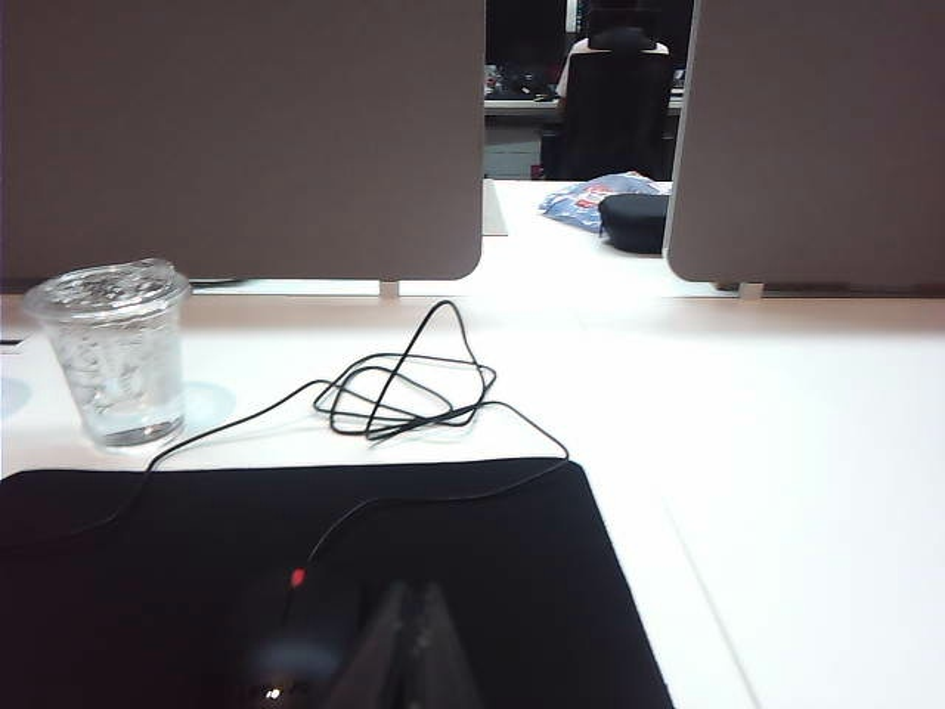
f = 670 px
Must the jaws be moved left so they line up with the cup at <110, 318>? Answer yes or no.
yes
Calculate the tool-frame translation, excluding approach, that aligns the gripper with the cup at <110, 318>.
Move the gripper 220 millimeters left and 113 millimeters down.
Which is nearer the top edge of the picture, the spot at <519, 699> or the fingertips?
The fingertips are closer to the top edge than the spot at <519, 699>.
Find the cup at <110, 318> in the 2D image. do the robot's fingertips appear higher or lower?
In the 2D image, the robot's fingertips appear lower than the cup at <110, 318>.
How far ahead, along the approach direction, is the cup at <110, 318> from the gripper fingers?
Roughly 290 millimeters ahead of the tips.
